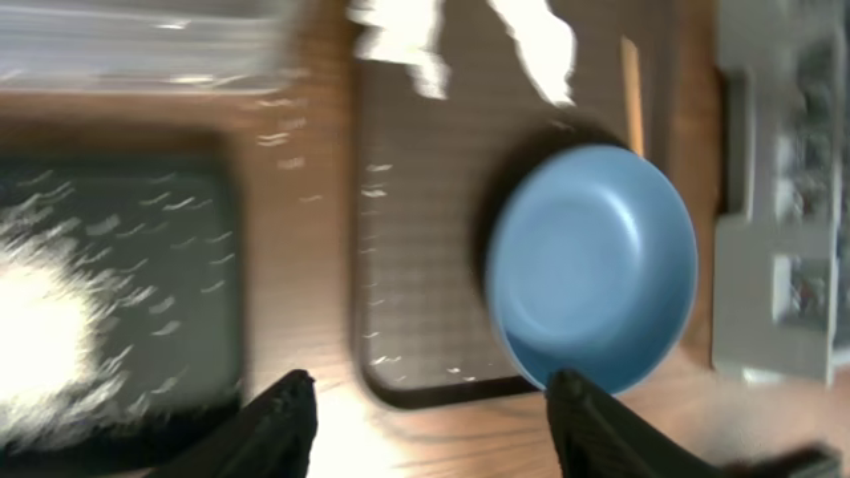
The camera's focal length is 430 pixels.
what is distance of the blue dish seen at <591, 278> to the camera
39.2 centimeters
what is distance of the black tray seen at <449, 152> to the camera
34.2 centimeters
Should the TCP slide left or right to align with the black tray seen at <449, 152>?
right
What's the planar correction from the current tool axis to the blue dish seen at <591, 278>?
right by 14.9 centimeters / down by 13.2 centimeters
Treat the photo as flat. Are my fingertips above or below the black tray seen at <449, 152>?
below
